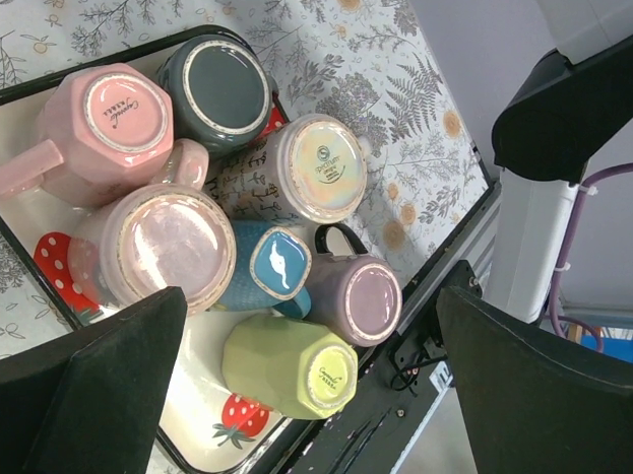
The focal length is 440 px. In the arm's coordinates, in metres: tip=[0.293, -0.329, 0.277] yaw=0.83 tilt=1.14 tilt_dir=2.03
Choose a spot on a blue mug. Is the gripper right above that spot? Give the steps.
Blue mug: pixel (274, 256)
Going straight down, the gripper lands at: (118, 291)
Error right in the image ~ 0.080 m
Error up in the image ~ 0.026 m
Image right, in the arm's axes = (cos(yaw), sin(yaw)) = (cos(0.83), sin(0.83)) = (0.675, 0.738)
Image up, in the arm's axes = (-sin(yaw), cos(yaw)) = (-0.738, 0.675)
Move = error right * image right + error up * image up = 0.080 * (0.675, 0.738) + 0.026 * (-0.738, 0.675) = (0.035, 0.077) m
Goal = tip + move = (0.293, -0.329) + (0.035, 0.077) = (0.328, -0.252) m
Distance to move = sqrt(0.035**2 + 0.077**2) = 0.085 m
Lined up (within 0.02 m)? 0.085 >= 0.02, so no
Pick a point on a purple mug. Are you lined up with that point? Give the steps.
Purple mug: pixel (352, 283)
Going straight down, the gripper lands at: (118, 291)
Error right in the image ~ 0.172 m
Error up in the image ~ 0.009 m
Image right, in the arm's axes = (cos(yaw), sin(yaw)) = (cos(0.83), sin(0.83)) = (0.675, 0.738)
Image up, in the arm's axes = (-sin(yaw), cos(yaw)) = (-0.738, 0.675)
Move = error right * image right + error up * image up = 0.172 * (0.675, 0.738) + 0.009 * (-0.738, 0.675) = (0.109, 0.133) m
Goal = tip + move = (0.293, -0.329) + (0.109, 0.133) = (0.402, -0.196) m
Distance to move = sqrt(0.109**2 + 0.133**2) = 0.172 m
Lined up (within 0.02 m)? 0.172 >= 0.02, so no
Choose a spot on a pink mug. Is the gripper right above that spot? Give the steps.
Pink mug: pixel (101, 151)
Going straight down, the gripper lands at: (118, 291)
Error right in the image ~ -0.042 m
Error up in the image ~ 0.079 m
Image right, in the arm's axes = (cos(yaw), sin(yaw)) = (cos(0.83), sin(0.83)) = (0.675, 0.738)
Image up, in the arm's axes = (-sin(yaw), cos(yaw)) = (-0.738, 0.675)
Move = error right * image right + error up * image up = -0.042 * (0.675, 0.738) + 0.079 * (-0.738, 0.675) = (-0.087, 0.022) m
Goal = tip + move = (0.293, -0.329) + (-0.087, 0.022) = (0.206, -0.307) m
Distance to move = sqrt((-0.087)**2 + 0.022**2) = 0.090 m
Lined up (within 0.02 m)? 0.090 >= 0.02, so no
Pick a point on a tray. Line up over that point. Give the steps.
Tray: pixel (35, 219)
Going straight down, the gripper lands at: (118, 291)
Error right in the image ~ -0.062 m
Error up in the image ~ 0.052 m
Image right, in the arm's axes = (cos(yaw), sin(yaw)) = (cos(0.83), sin(0.83)) = (0.675, 0.738)
Image up, in the arm's axes = (-sin(yaw), cos(yaw)) = (-0.738, 0.675)
Move = error right * image right + error up * image up = -0.062 * (0.675, 0.738) + 0.052 * (-0.738, 0.675) = (-0.080, -0.011) m
Goal = tip + move = (0.293, -0.329) + (-0.080, -0.011) = (0.213, -0.340) m
Distance to move = sqrt((-0.080)**2 + (-0.011)**2) = 0.081 m
Lined up already (within 0.02 m)? 0.081 >= 0.02, so no
